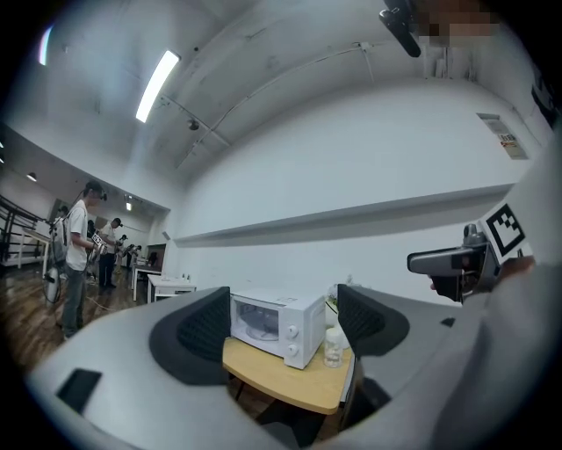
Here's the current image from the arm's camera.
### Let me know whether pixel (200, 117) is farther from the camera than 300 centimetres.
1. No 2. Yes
1. No

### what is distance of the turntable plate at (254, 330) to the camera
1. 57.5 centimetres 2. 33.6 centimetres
1. 57.5 centimetres

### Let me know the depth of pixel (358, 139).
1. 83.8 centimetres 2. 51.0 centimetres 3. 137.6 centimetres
1. 83.8 centimetres

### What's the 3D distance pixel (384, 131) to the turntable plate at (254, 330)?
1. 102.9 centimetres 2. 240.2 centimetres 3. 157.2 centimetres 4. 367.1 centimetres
3. 157.2 centimetres

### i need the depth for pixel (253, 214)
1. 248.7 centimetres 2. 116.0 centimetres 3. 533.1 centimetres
2. 116.0 centimetres

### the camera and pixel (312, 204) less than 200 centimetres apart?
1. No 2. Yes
2. Yes

